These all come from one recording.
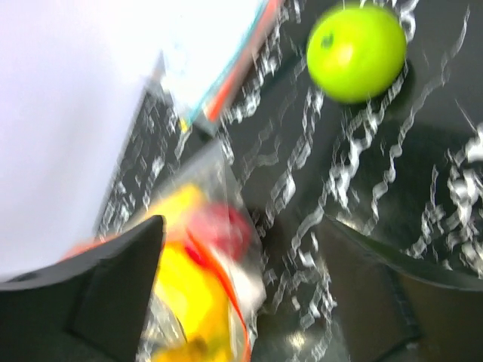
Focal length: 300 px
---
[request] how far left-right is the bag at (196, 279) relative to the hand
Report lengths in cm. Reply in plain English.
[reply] Just about 5.1 cm to the left.
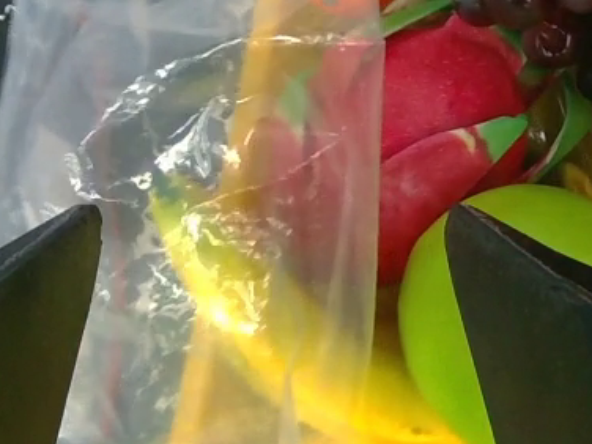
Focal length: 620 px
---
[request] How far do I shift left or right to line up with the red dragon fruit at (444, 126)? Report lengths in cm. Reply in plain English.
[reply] About 5.6 cm to the right, I think.
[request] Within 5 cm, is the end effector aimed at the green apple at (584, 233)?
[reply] No.
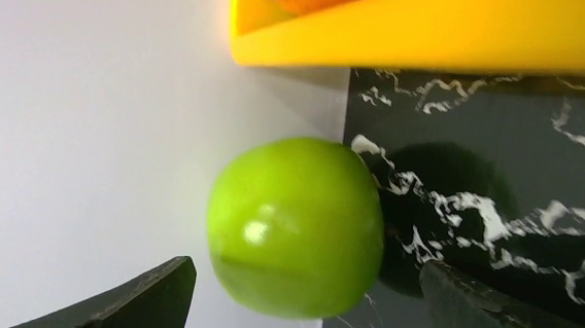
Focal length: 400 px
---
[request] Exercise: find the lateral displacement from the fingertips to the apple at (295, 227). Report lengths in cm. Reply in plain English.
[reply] 0.5 cm to the left, approximately.
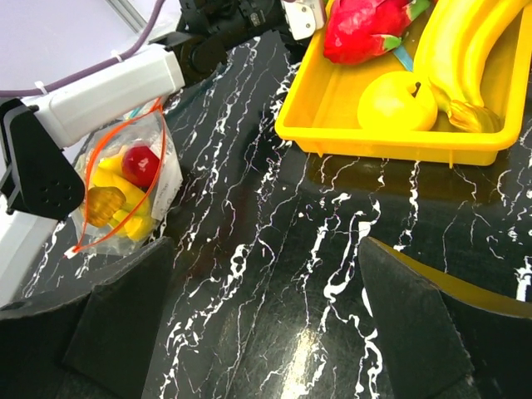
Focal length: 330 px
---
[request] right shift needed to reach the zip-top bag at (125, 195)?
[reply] No.
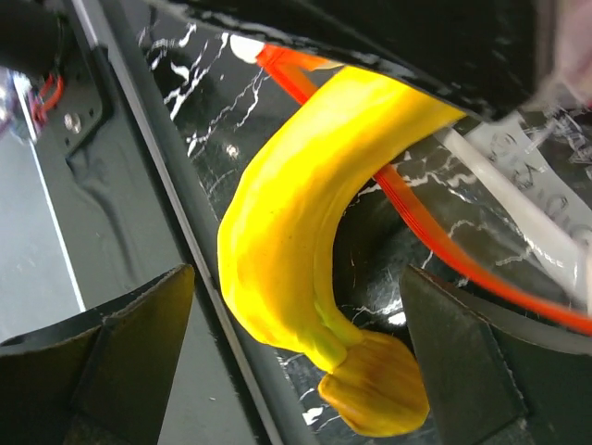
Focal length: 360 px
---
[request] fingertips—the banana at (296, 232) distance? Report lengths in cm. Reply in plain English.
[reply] approx 1.7 cm
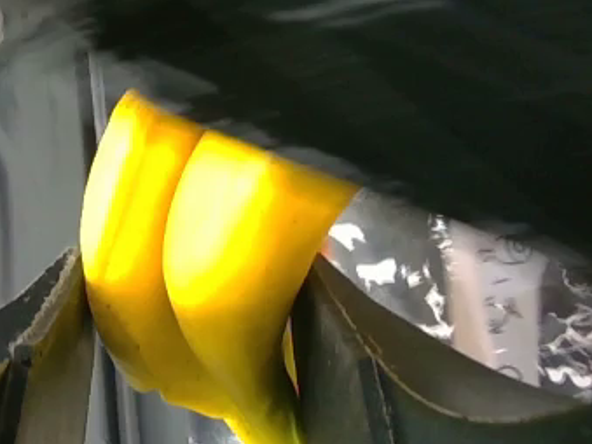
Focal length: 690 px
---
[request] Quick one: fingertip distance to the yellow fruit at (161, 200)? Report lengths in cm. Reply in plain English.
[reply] Around 3.8 cm to the yellow fruit at (161, 200).
